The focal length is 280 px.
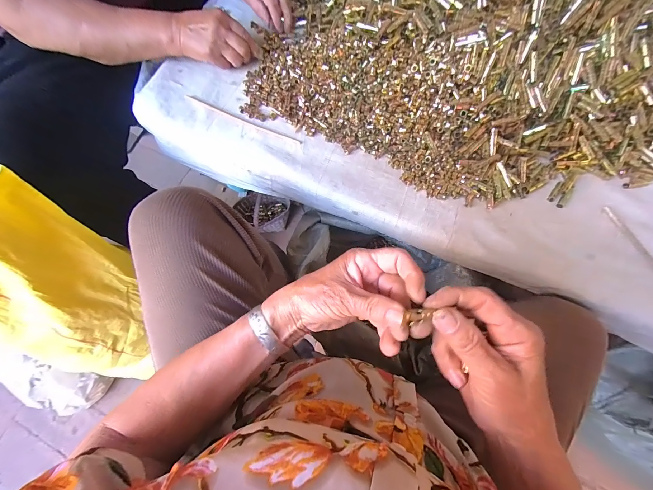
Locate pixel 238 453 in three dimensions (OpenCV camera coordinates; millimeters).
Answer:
(-54, 128, 171)

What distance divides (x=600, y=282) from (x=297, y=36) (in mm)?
644

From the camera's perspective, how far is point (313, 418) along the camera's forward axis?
0.251 m

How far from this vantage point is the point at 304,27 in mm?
533

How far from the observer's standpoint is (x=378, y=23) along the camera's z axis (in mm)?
458

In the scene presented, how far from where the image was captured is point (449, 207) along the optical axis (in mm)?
412

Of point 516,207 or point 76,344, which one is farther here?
point 76,344

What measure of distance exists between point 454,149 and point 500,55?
144 millimetres

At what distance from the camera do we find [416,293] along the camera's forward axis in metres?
0.220

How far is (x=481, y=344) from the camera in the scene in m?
0.204

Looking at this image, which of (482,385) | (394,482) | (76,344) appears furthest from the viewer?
(76,344)

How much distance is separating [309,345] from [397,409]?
0.249 meters

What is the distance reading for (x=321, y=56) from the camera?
46.3 cm

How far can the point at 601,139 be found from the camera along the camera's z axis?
426 millimetres

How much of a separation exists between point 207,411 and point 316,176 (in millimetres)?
327

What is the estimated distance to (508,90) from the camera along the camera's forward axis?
0.424 meters

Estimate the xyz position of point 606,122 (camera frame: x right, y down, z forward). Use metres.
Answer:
(0.429, -0.188, 0.424)

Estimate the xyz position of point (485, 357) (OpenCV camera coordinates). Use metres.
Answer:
(0.115, 0.081, 0.200)

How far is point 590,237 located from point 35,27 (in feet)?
2.904

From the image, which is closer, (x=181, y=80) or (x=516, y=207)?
(x=516, y=207)

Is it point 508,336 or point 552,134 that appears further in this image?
point 552,134

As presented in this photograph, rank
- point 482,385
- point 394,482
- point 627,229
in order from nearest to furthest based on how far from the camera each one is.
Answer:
point 394,482 < point 482,385 < point 627,229

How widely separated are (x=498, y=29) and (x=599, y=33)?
13.5 centimetres
